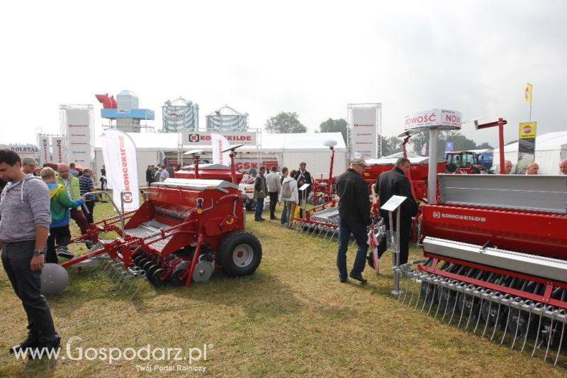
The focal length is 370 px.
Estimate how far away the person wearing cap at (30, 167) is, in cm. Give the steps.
Opposite edges: (29, 157), (29, 174)
Actual span: about 26.4 cm
Span in pixels = 174 - 157 = 17 px
Distance from the camera = focal length * actual span / span in pixels = 370 * 26.4 / 17 = 574.6 cm
